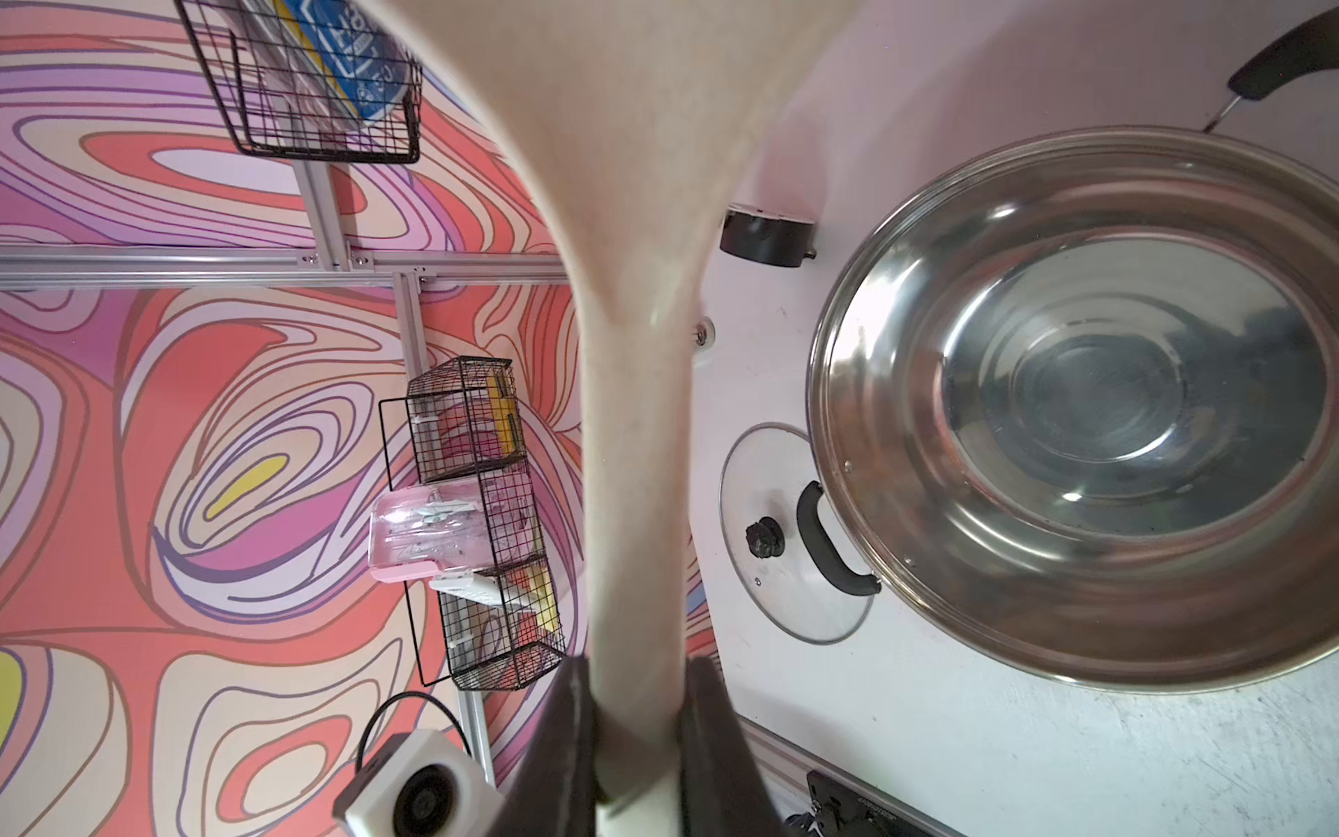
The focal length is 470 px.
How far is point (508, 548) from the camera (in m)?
0.566
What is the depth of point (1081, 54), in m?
0.291
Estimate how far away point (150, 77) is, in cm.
39.1
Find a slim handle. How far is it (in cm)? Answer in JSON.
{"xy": [858, 585], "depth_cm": 35.4}
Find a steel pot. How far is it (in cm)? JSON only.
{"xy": [1076, 361], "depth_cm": 31.7}
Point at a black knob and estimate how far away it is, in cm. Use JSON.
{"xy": [764, 536], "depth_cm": 55.5}
